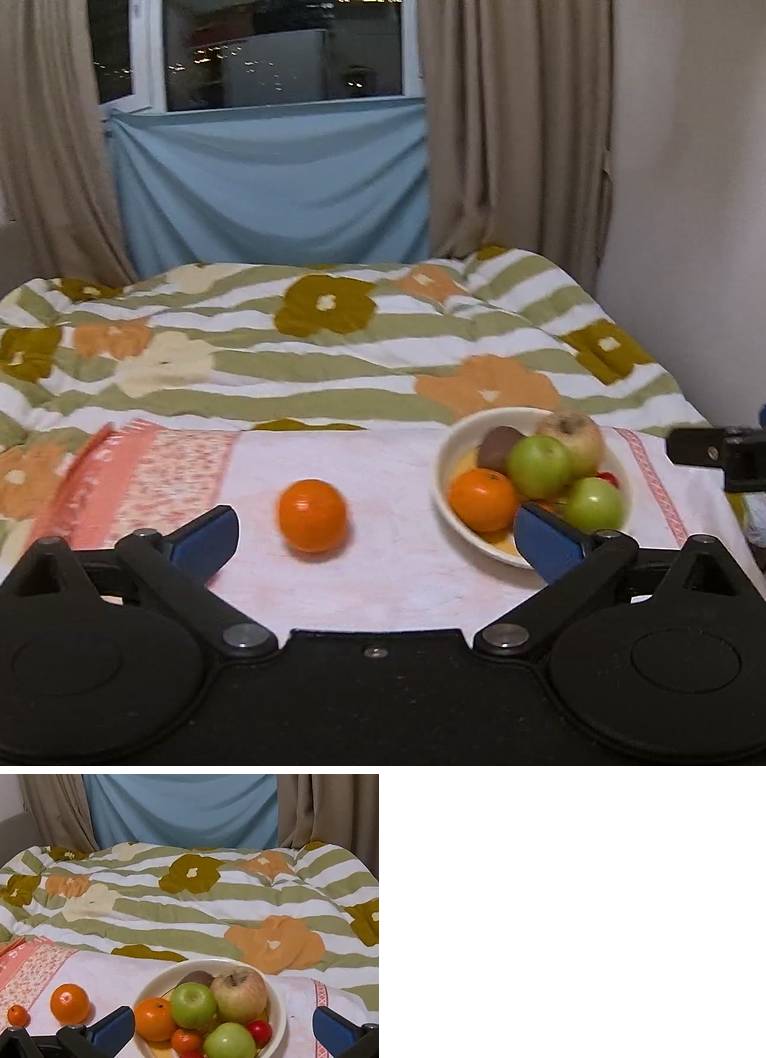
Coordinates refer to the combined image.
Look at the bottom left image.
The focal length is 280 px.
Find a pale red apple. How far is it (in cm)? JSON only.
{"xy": [240, 994], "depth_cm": 32.2}
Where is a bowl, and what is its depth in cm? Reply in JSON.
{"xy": [275, 1008], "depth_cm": 34.9}
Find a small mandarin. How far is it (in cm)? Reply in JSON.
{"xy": [186, 1039], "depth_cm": 31.1}
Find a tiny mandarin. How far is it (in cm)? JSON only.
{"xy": [18, 1015], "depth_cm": 34.8}
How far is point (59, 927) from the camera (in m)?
0.928
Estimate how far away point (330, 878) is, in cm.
101.5
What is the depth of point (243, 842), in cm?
152.5
